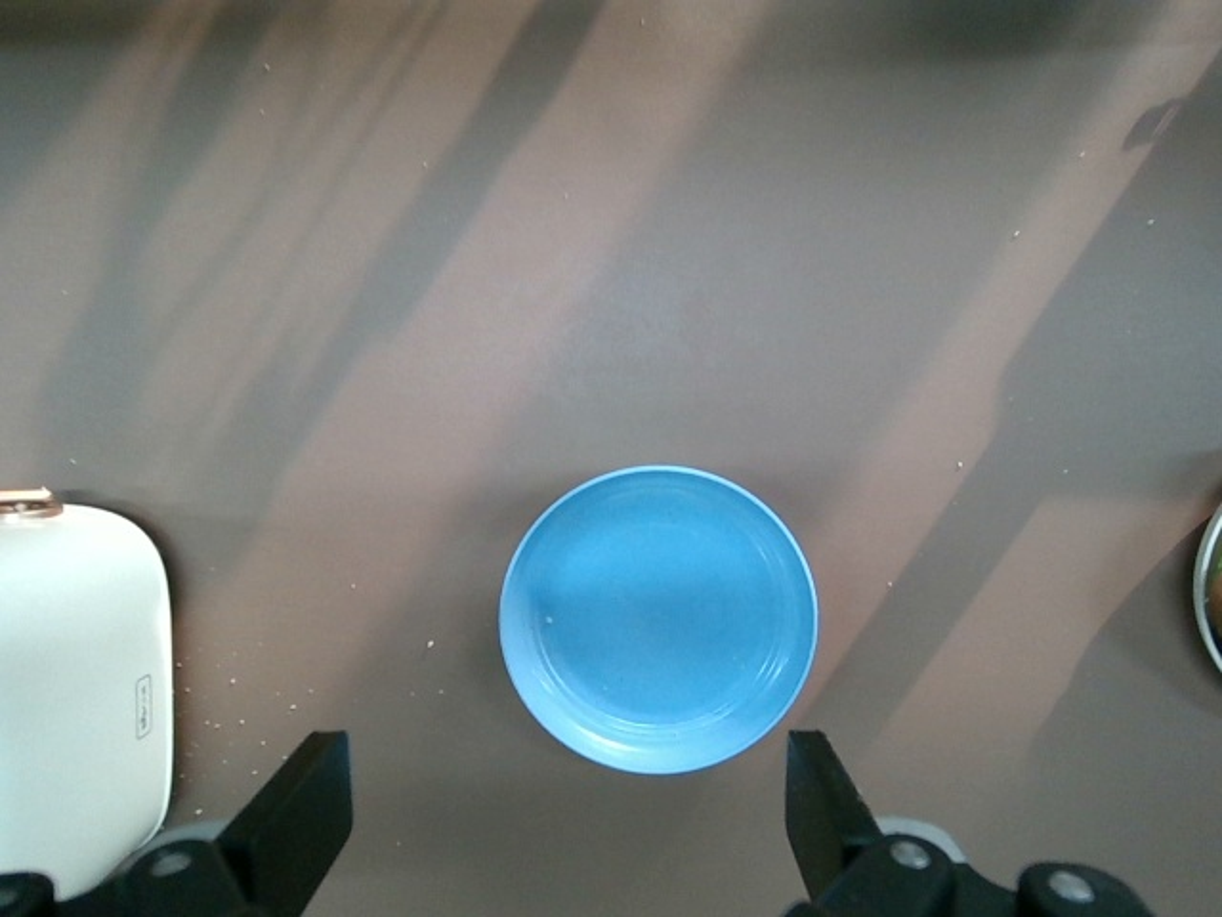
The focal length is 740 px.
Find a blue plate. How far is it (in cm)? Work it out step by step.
Position in the image: (659, 606)
Edge pixels: (501, 619), (816, 619)
Size in pixels = 816 - 501 = 315 px
Actual size ≈ 19.8 cm
Distance from the camera = focal length * actual size / size in pixels = 740 * 19.8 / 315 = 46.5 cm
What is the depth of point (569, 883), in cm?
50.8
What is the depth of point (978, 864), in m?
0.51
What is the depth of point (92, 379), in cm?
47.0
